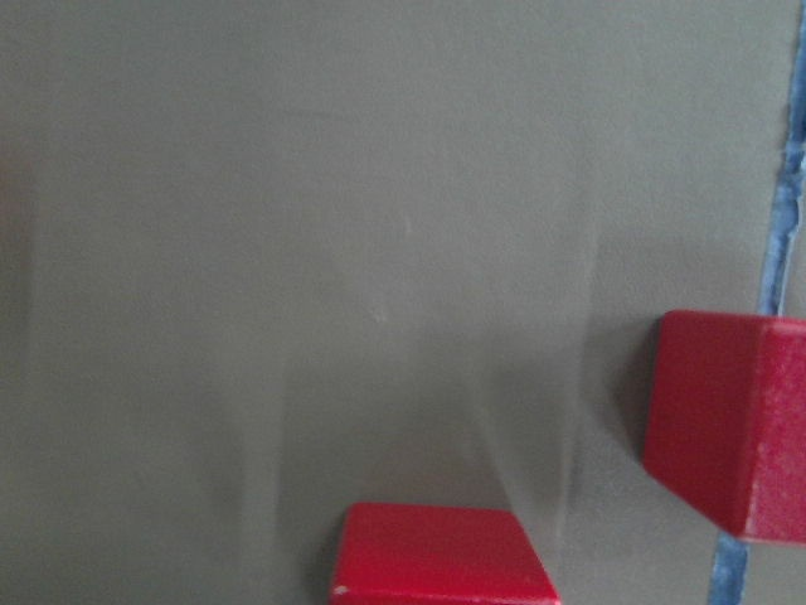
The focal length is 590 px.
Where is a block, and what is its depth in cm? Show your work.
Location: (404, 553)
Edges: (339, 553), (534, 553)
Apparent size = 534 − 339 = 195 px
Physical size ≈ 4.9 cm
Distance from the camera = focal length × physical size ÷ apparent size = 590 × 4.9 ÷ 195 = 14.8 cm
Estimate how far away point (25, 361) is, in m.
0.171
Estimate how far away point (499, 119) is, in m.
0.172
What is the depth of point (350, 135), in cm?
17.1
